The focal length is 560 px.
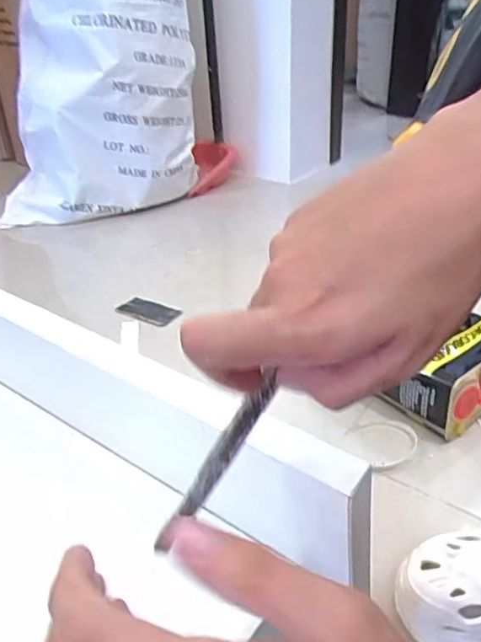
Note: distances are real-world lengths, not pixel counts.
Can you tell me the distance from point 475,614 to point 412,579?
5.3 centimetres

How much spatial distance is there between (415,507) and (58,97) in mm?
1034

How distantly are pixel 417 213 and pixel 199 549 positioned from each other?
5.17 inches

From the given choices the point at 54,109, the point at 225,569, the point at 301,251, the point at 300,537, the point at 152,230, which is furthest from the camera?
the point at 152,230

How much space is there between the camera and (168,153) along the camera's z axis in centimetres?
129.5

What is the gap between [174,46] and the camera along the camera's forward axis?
1175mm

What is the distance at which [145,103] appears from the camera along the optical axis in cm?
118.3

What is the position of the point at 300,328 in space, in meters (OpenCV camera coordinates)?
(0.021, 0.002, 0.193)

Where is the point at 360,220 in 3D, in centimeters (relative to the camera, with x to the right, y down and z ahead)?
(4.4, -3.7, 19.8)

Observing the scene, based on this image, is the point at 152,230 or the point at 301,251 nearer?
the point at 301,251

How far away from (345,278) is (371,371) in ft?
0.119

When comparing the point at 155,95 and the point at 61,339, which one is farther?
the point at 155,95

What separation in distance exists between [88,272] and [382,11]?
1.822 meters

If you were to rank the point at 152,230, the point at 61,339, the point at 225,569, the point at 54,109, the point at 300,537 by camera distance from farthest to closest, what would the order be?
the point at 152,230 → the point at 54,109 → the point at 61,339 → the point at 300,537 → the point at 225,569

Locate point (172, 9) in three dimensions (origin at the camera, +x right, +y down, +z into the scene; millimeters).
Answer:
(-140, -644, 1153)

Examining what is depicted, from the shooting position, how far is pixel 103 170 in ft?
4.070

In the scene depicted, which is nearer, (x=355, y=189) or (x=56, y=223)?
(x=355, y=189)

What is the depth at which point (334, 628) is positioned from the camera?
0.167 metres

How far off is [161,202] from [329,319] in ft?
3.904

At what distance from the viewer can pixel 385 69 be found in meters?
2.499

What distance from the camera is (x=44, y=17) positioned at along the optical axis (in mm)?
1162

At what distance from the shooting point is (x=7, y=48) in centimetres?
150.1

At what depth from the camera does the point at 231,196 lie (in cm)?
144.2
